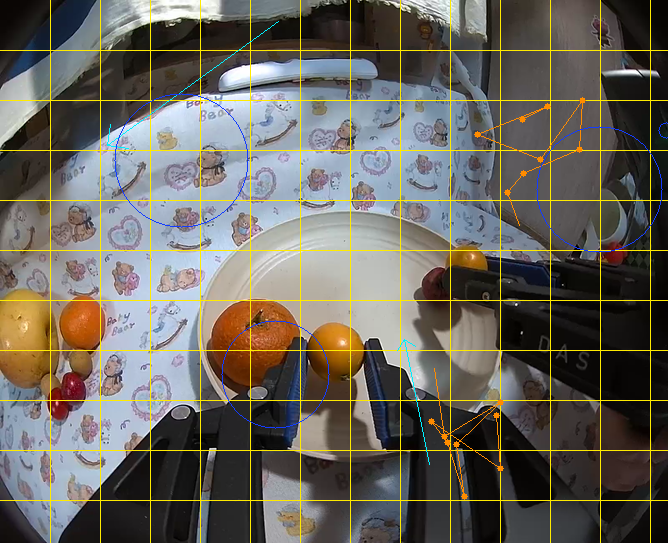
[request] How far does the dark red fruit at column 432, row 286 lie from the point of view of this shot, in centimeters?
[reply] 16.8cm
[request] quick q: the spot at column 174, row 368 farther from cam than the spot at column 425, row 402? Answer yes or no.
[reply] yes
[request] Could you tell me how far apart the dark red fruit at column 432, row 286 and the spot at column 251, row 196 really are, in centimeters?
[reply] 17.2cm
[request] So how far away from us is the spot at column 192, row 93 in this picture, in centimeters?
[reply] 18.9cm
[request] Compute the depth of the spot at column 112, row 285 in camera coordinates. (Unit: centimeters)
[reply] 18.0cm
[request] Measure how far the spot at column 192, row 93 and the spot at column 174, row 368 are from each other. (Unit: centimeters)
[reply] 26.6cm
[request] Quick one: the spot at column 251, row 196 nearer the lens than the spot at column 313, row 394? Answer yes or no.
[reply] no
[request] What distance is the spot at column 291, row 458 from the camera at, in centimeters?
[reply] 11.0cm
